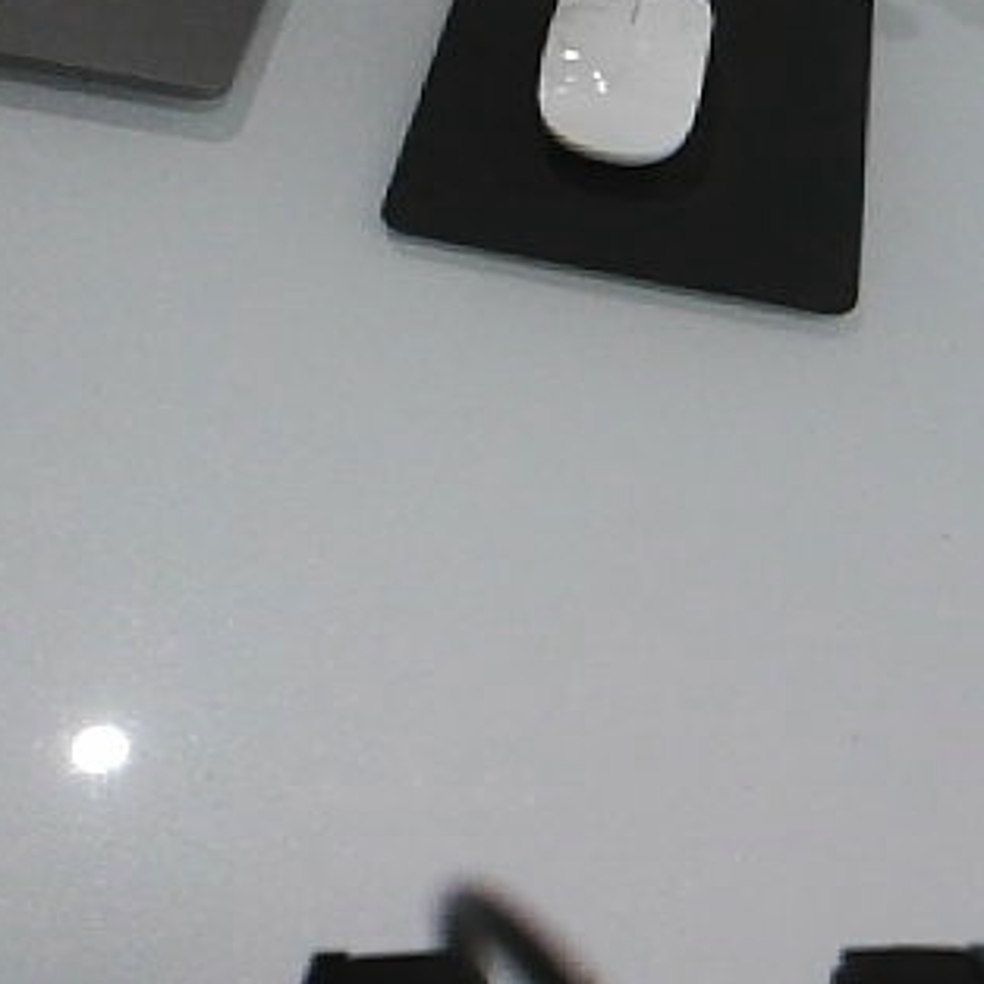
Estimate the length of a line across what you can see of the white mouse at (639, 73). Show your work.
True size ~ 5.8 cm
Edge pixels: (541, 58), (703, 83)
Size in pixels = sqrt((703 - 541)**2 + (83 - 58)**2) = 164 px
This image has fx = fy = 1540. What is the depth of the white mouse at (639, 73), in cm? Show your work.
Depth = focal length * true size / size in pixels = 1540 * 5.8 / 164 = 54.5 cm
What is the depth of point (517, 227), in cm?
52.8
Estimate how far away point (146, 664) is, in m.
0.407
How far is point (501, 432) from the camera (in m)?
0.474
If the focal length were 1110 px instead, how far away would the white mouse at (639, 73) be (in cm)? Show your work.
Depth = focal length * true size / size in pixels = 1110 * 5.8 / 164 = 39.3 cm
